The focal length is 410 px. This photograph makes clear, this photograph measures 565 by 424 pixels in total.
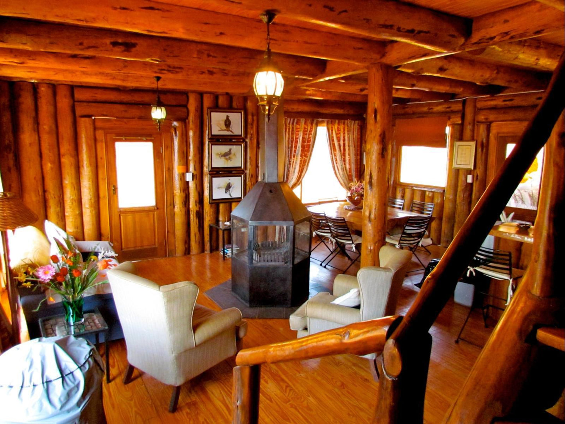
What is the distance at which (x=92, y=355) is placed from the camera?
224 cm

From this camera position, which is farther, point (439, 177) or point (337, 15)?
point (439, 177)

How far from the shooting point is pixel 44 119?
548 cm

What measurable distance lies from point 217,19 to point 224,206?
13.4 feet

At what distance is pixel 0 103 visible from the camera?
5129 millimetres

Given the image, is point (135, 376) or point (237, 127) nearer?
point (135, 376)

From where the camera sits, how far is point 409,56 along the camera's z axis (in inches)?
141

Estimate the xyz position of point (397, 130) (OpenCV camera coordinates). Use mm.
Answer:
(2323, -1655, 8289)

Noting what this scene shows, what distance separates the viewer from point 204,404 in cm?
304

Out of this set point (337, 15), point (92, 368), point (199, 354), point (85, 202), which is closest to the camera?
point (92, 368)

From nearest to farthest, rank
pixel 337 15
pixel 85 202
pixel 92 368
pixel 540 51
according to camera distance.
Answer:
pixel 92 368
pixel 337 15
pixel 540 51
pixel 85 202

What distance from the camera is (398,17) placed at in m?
2.79

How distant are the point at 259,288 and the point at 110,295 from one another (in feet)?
5.31

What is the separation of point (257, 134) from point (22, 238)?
12.8 ft

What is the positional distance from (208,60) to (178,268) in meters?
3.17

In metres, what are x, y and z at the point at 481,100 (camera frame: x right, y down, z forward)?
(3.21, -1.80, 6.63)

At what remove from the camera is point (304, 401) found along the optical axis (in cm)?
308

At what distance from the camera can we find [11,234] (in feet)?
15.3

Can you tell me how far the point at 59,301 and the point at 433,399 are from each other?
3197mm

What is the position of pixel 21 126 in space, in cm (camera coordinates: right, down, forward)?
(-340, -111, 534)

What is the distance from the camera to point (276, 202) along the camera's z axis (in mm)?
4723

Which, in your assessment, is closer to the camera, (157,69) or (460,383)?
(460,383)

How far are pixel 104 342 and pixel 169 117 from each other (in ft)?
12.3
